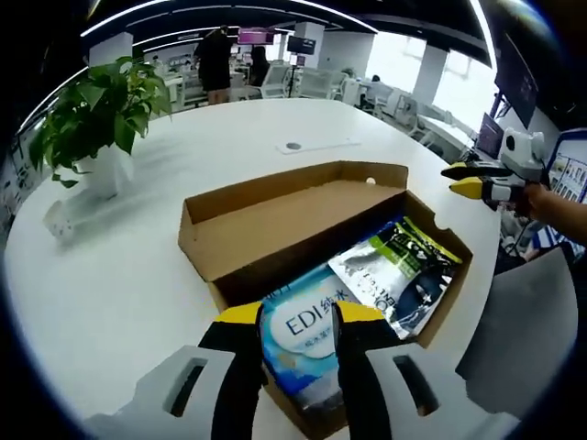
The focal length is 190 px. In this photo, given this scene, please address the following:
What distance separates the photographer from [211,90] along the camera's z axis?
201.6 cm

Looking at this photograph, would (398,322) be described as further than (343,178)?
No

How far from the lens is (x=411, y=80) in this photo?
3.40m

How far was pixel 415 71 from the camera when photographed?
10.427 ft

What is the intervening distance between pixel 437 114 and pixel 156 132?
16.552 ft

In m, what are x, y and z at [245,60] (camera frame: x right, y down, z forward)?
(-0.880, -2.537, 2.247)

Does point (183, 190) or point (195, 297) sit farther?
point (183, 190)

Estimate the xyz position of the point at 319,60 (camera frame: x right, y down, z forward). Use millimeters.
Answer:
(654, -5351, 4926)

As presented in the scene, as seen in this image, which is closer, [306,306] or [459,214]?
[306,306]

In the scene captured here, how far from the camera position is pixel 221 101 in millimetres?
2202

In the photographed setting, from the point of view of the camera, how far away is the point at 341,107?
94.6cm

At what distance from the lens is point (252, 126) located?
1.876ft

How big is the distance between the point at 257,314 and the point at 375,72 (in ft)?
19.92

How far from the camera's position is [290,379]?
131mm

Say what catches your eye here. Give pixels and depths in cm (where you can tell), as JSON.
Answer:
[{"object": "potted plant", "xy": [92, 115]}, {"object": "box", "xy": [275, 234], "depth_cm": 19.7}, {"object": "blue pack", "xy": [304, 339], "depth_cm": 16.7}, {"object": "socket plate", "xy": [303, 145], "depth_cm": 50.9}, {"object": "green-and-silver pack", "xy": [399, 270], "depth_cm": 19.7}]

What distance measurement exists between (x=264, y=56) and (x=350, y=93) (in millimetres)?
2304

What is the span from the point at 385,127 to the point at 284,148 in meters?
0.62

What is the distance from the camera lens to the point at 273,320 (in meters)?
0.17
